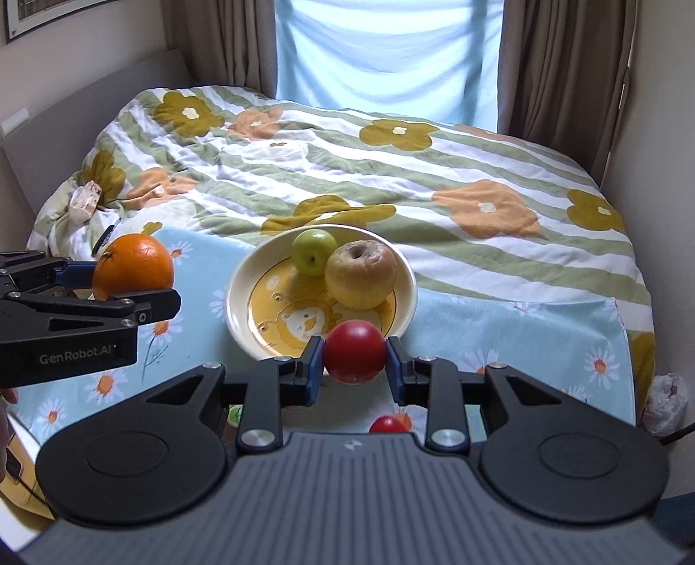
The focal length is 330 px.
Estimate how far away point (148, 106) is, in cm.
102.8
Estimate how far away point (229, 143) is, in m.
1.12
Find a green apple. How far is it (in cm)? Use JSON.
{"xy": [312, 248], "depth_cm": 35.4}
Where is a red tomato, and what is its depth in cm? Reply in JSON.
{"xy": [355, 348], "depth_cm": 13.0}
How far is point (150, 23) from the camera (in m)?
1.08
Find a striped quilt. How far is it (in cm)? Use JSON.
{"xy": [488, 214], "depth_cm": 76.0}
